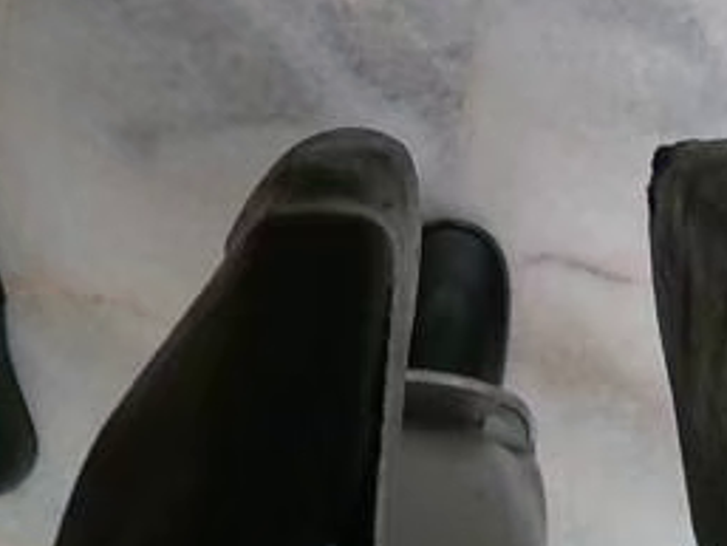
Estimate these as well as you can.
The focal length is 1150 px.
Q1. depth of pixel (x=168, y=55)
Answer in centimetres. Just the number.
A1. 64.1

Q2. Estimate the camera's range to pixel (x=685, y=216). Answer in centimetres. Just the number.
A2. 8.4

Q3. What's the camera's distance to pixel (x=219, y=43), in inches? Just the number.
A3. 25.1

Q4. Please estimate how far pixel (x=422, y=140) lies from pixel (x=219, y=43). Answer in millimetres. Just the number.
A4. 126

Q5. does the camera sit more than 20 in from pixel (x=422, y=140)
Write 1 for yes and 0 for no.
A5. 1

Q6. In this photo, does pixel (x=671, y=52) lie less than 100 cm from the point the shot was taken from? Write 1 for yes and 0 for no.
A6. 1

